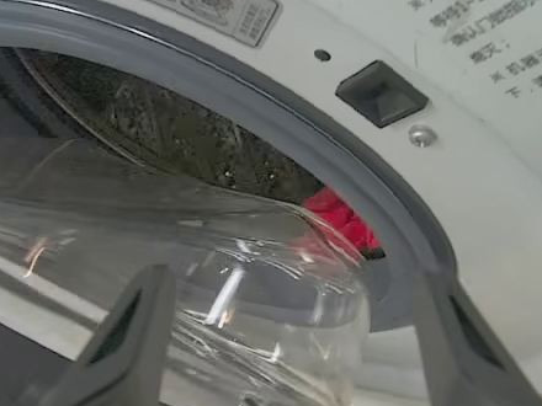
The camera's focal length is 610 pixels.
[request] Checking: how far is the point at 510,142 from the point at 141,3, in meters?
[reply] 0.122 m
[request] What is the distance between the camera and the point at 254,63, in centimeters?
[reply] 20.4 cm
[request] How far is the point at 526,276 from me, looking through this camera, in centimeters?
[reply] 25.6 cm
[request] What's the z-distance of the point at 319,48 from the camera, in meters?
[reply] 0.186 m
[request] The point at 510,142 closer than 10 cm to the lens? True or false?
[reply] false
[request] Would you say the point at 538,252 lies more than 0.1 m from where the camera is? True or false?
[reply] true
